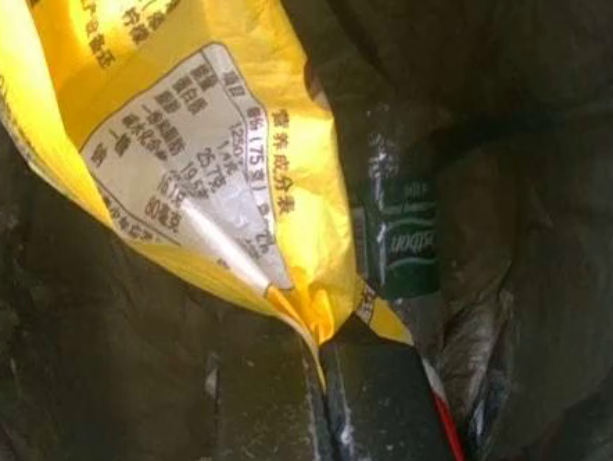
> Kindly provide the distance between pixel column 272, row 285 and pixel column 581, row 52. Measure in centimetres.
They're about 19.1 cm apart.
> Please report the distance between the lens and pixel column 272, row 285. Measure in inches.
It's about 5.6 in away.
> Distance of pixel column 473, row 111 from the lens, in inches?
Pixel column 473, row 111 sits about 15.3 in away.
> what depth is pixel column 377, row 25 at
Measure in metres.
The camera is 0.370 m from pixel column 377, row 25.
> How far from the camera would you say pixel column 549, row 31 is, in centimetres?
Looks like 29.4 cm.
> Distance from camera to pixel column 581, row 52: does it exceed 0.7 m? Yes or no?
no
